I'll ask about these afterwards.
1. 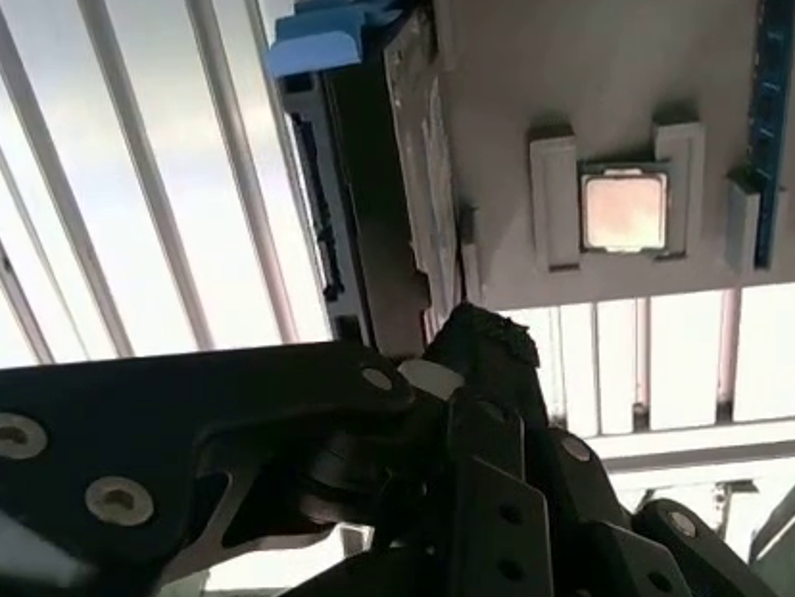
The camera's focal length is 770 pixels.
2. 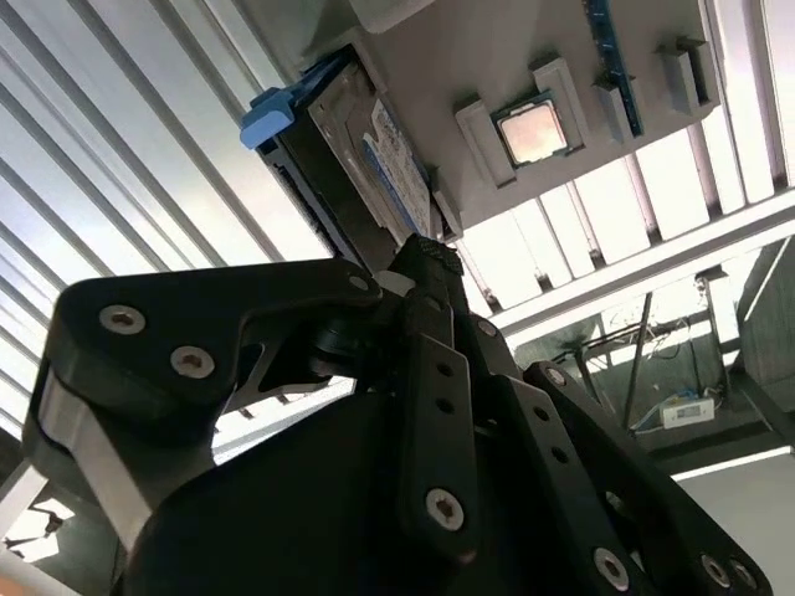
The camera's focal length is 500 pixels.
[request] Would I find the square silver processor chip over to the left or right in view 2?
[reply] right
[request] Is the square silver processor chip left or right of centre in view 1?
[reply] right
